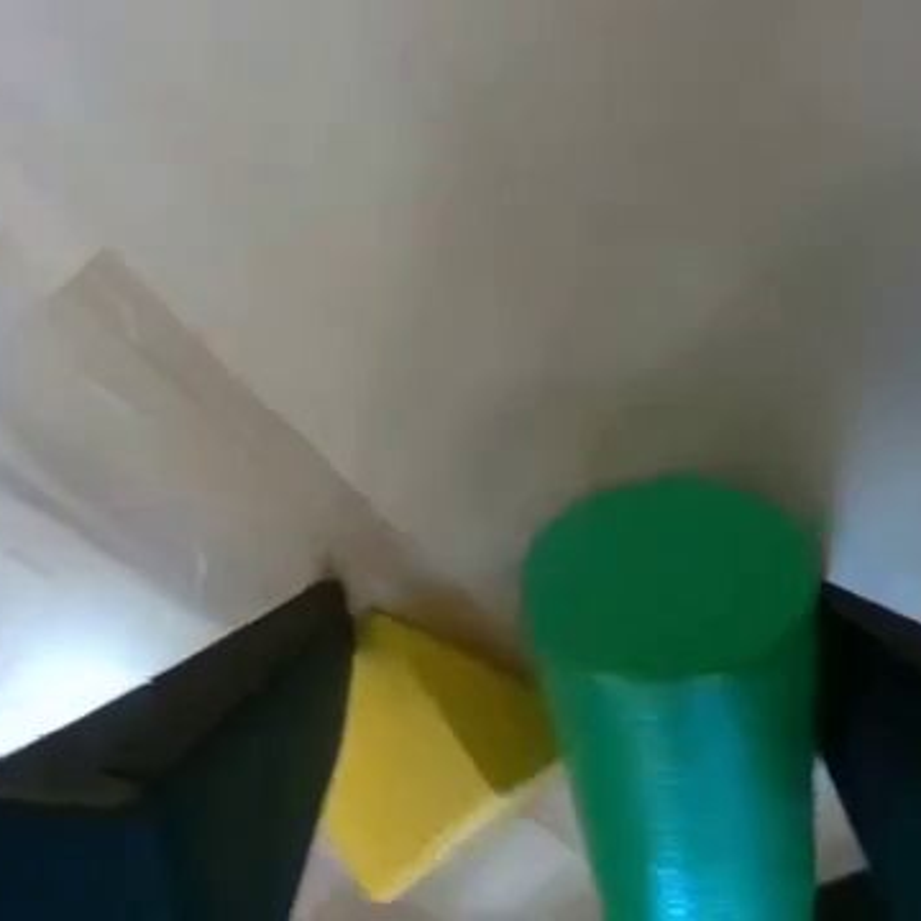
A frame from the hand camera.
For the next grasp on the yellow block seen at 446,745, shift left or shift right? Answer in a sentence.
To grasp the yellow block seen at 446,745, the jaws have to slide left.
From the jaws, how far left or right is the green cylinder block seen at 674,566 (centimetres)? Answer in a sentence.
The lateral shift required before the jaws line up with the green cylinder block seen at 674,566 is 0.7 cm right.
